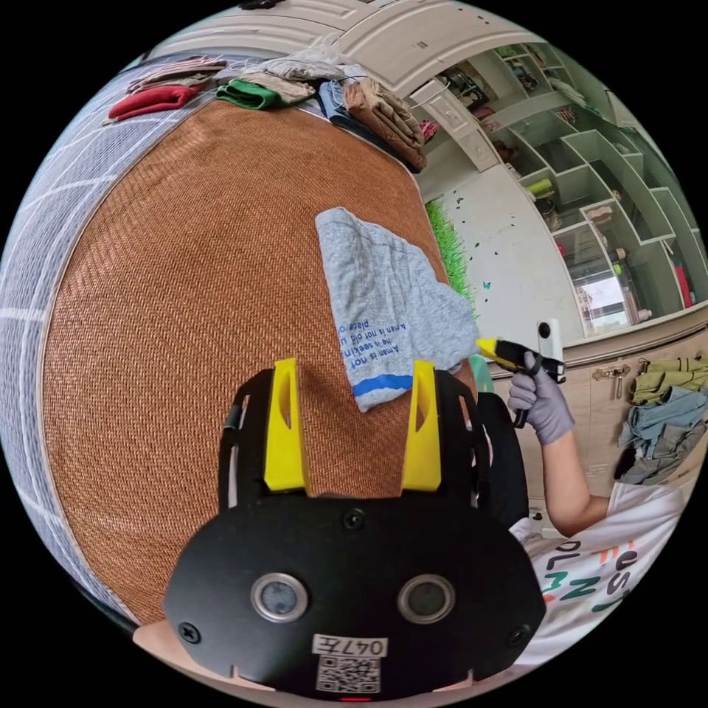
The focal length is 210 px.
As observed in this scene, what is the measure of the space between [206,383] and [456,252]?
285.9 centimetres

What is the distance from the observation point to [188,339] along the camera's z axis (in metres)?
0.231

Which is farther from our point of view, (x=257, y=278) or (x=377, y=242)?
(x=377, y=242)

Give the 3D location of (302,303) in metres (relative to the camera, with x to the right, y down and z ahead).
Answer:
(-0.093, -0.101, 0.353)

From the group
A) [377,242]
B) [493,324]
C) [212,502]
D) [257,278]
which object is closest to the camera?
[212,502]

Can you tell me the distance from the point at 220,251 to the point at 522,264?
2.546 metres

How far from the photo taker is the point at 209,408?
0.234 m

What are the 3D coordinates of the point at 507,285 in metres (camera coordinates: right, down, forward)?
(1.641, -0.813, 1.802)

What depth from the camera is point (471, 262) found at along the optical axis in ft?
6.918

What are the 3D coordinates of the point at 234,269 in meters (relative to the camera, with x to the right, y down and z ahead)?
(-0.198, -0.148, 0.286)

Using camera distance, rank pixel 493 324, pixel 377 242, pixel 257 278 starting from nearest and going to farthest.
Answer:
1. pixel 257 278
2. pixel 377 242
3. pixel 493 324

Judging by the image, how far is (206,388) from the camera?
9.32 inches

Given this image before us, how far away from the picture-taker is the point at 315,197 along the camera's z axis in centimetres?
43.8

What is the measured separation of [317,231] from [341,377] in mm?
321

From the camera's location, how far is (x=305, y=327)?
347mm

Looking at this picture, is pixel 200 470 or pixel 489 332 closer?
pixel 200 470

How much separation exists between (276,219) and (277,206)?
0.045 meters

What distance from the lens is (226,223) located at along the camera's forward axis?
0.283m

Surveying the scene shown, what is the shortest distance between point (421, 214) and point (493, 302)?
1656 millimetres

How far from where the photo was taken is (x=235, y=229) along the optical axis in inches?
11.55

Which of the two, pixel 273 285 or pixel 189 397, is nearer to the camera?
pixel 189 397

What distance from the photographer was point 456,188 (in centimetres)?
204.0

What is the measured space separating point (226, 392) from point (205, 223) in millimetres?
295
